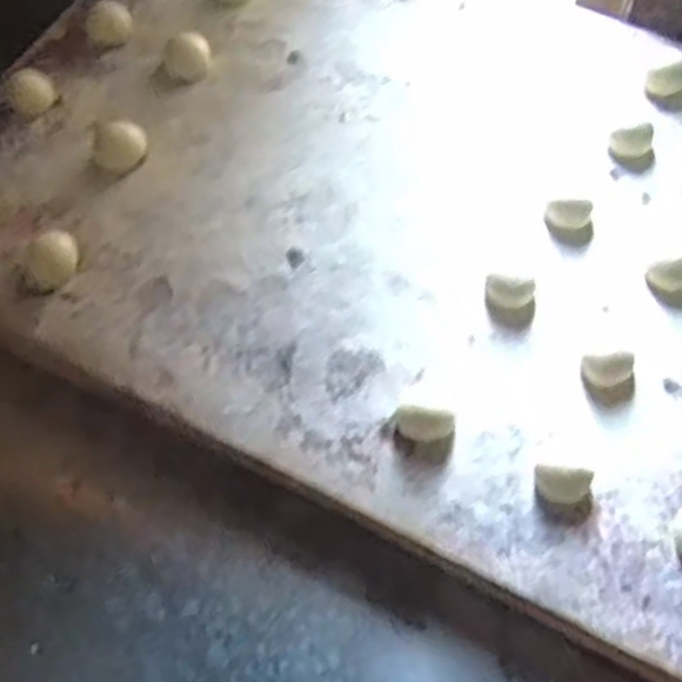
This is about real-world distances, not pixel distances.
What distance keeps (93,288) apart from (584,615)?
1.184 feet

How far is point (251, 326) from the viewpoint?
1.841 ft

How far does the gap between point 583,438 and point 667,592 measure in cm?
9.5

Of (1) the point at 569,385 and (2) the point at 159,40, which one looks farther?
(2) the point at 159,40

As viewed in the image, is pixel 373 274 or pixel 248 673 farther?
pixel 373 274

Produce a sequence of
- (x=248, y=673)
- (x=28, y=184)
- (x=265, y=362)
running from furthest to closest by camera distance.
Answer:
(x=28, y=184), (x=265, y=362), (x=248, y=673)

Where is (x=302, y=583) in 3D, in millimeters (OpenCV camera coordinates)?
(-22, 142, 520)

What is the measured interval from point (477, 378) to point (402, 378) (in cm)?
4.6

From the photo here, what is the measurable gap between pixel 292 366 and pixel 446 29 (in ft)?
0.984

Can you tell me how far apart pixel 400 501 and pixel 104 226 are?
0.898ft

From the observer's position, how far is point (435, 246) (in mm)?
576

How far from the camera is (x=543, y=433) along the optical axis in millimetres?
512

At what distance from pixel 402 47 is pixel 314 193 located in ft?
0.483

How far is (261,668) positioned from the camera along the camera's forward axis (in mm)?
499

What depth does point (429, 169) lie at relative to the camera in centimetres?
60.7

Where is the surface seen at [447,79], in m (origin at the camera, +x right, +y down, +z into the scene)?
(0.079, -0.193, 0.645)

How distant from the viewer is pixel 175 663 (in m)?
0.504

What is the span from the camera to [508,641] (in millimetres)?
509

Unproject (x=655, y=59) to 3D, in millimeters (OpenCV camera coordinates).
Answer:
(230, -206, 631)

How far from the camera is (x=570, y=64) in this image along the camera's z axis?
64.6 cm

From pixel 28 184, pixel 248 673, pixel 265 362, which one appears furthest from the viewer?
pixel 28 184

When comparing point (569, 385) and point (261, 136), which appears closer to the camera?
point (569, 385)

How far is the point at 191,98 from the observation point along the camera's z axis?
647 millimetres
